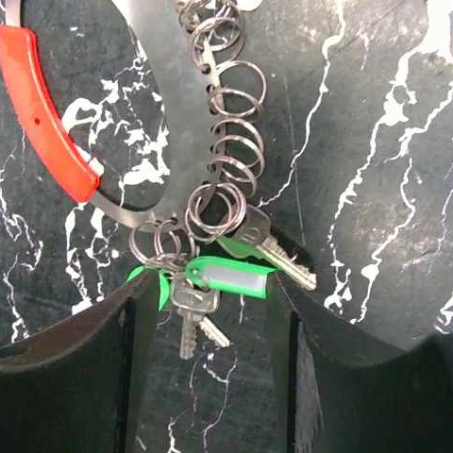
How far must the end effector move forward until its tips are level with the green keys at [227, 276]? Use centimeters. Around 2.1cm
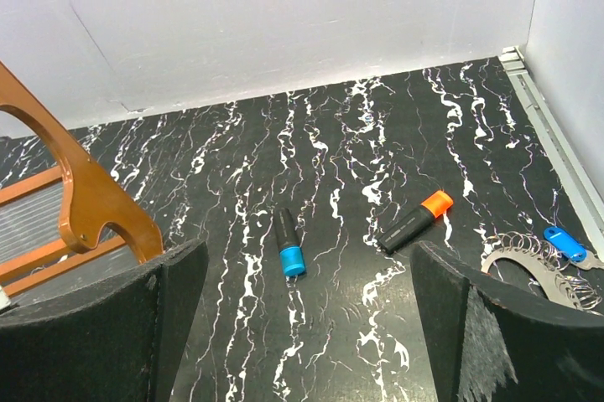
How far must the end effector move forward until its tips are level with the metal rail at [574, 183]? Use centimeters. Around 21.9cm
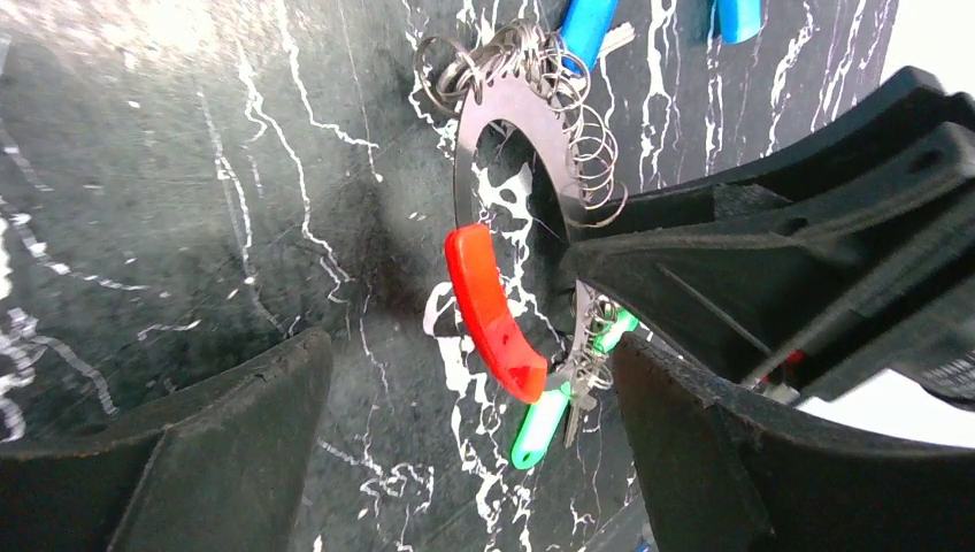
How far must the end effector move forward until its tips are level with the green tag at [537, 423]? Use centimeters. Around 1.6cm
